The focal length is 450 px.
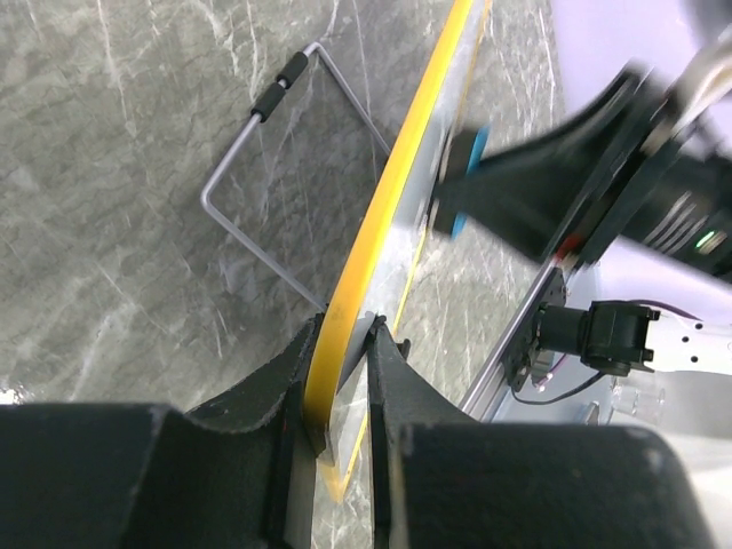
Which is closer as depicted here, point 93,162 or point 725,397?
point 93,162

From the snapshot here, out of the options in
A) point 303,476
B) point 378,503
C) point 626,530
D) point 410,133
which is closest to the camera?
point 626,530

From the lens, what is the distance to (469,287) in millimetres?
490

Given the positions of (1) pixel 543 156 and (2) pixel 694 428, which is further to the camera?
(2) pixel 694 428

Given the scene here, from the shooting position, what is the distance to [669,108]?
209 mm

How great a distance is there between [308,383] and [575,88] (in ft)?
2.312

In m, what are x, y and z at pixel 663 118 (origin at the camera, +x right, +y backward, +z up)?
(0.135, -0.200, 0.072)

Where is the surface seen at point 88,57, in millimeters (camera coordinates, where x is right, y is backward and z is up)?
(-129, -207, 103)

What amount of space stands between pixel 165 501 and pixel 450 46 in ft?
0.514

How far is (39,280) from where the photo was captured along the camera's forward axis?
20.1cm

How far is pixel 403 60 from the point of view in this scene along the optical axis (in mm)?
373

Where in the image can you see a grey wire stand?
(233, 150)

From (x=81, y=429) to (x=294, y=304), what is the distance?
27.8 centimetres

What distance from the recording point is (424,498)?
3.1 centimetres

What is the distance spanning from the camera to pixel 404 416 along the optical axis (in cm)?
7.5

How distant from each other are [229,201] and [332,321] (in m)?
0.183

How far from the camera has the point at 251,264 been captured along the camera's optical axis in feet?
0.925

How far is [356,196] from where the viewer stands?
346 mm
